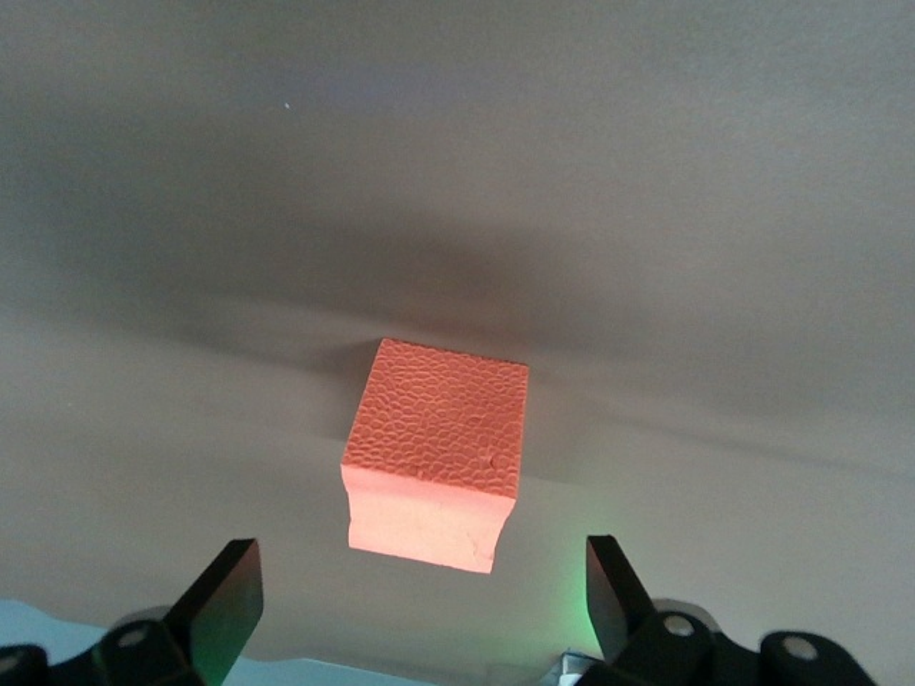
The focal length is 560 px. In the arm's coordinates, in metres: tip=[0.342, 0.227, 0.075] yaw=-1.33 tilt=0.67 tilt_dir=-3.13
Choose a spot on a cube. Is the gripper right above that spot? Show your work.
Cube: at (435, 449)
Spot straight below the gripper: (449, 433)
Gap right in the image ≈ -0.004 m
Gap up in the image ≈ -0.003 m
Image right, in the arm's axes = (cos(yaw), sin(yaw)) = (cos(-1.33), sin(-1.33)) = (0.238, -0.971)
Image up, in the arm's axes = (-sin(yaw), cos(yaw)) = (0.971, 0.238)
Move = gap right × image right + gap up × image up = -0.004 × (0.238, -0.971) + (-0.003) × (0.971, 0.238) = (-0.004, 0.003) m
Target = tip + move = (0.342, 0.227) + (-0.004, 0.003) = (0.338, 0.230) m
Distance to move = √((-0.004)² + 0.003²) = 0.005 m
Lined up (within 0.02 m)? 0.005 < 0.02, so yes
